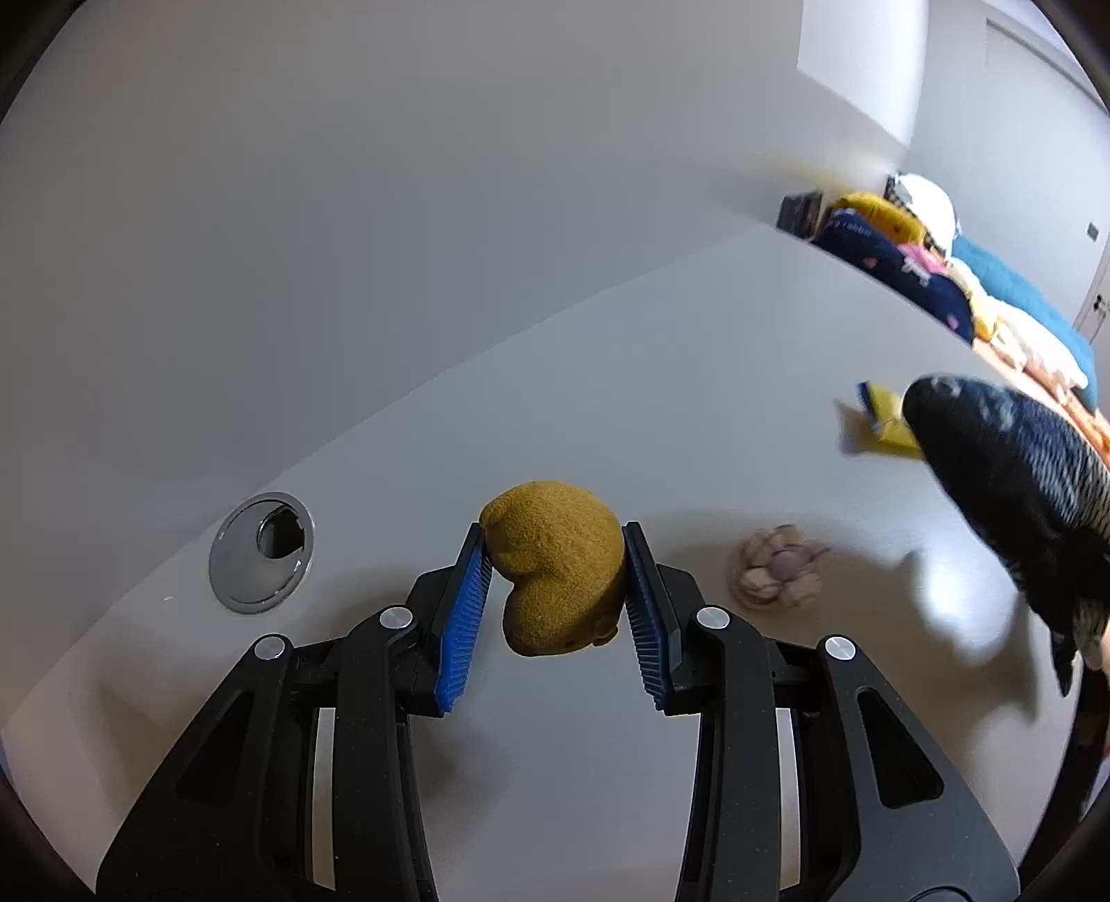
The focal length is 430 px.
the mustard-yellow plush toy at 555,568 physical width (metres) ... 0.030
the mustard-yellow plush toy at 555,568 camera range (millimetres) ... 97
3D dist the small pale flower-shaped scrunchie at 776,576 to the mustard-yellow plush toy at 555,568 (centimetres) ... 12.1
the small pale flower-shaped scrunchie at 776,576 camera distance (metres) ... 0.163
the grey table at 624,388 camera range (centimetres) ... 23.9
